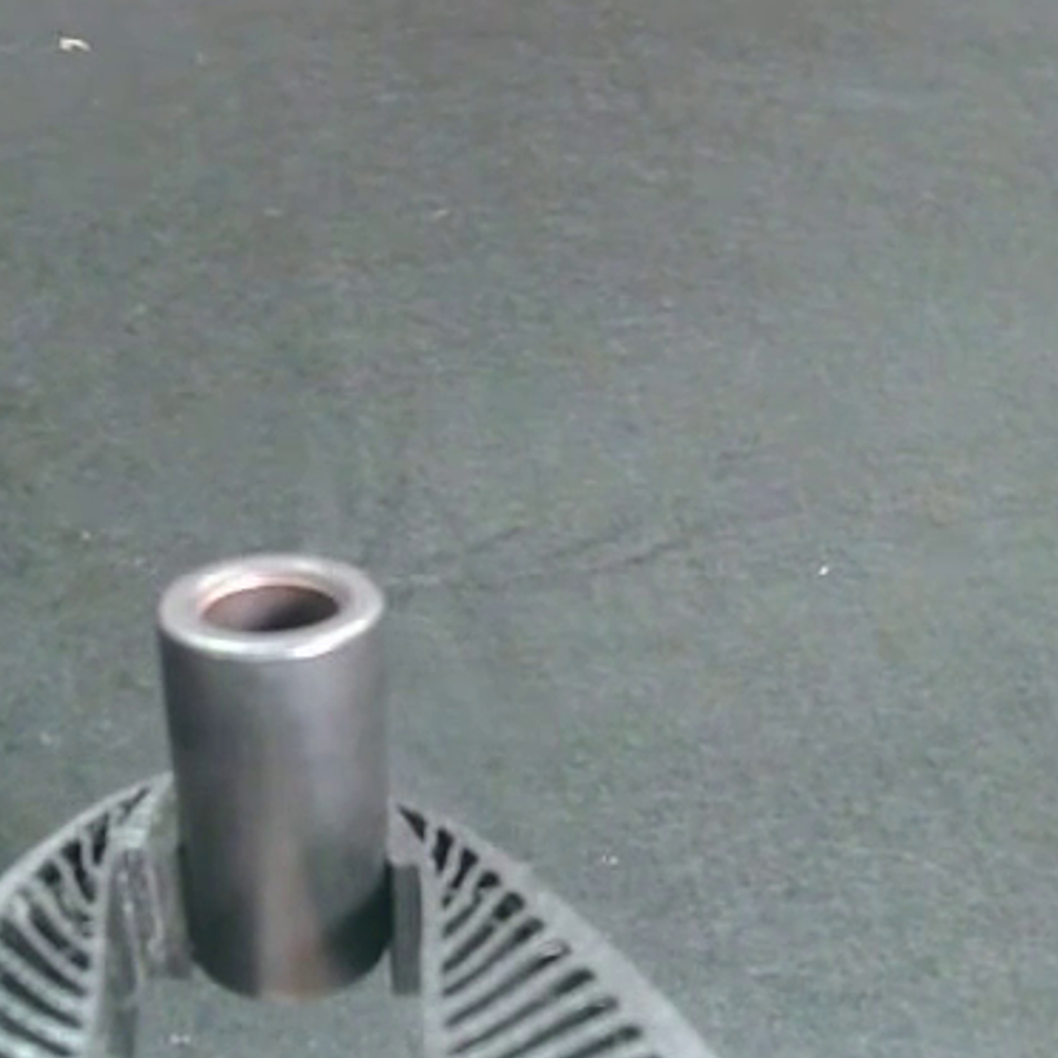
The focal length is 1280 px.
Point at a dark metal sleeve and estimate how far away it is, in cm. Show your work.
Pixel: (268, 760)
Opposite edges: (270, 556), (279, 996)
Apparent size = √((279 - 270)² + (996 - 556)²) = 440 px
Actual size ≈ 4.1 cm
Depth = focal length · actual size / apparent size = 1280 · 4.1 / 440 = 11.9 cm
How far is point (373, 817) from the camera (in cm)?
11.8
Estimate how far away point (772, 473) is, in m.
0.246
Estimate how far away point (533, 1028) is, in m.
0.094
